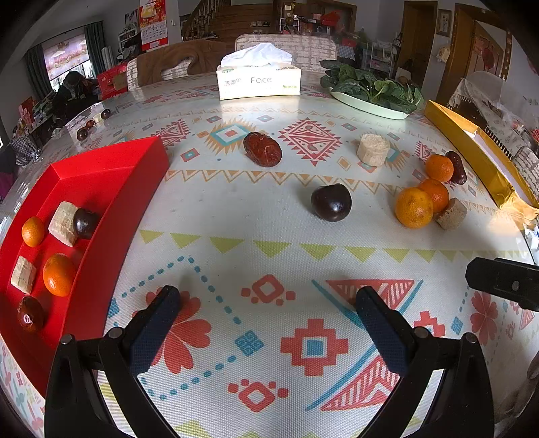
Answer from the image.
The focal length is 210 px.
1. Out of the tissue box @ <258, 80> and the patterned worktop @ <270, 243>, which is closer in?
the patterned worktop
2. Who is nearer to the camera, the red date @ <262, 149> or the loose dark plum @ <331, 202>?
the loose dark plum
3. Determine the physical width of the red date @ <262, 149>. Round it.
about 0.03 m
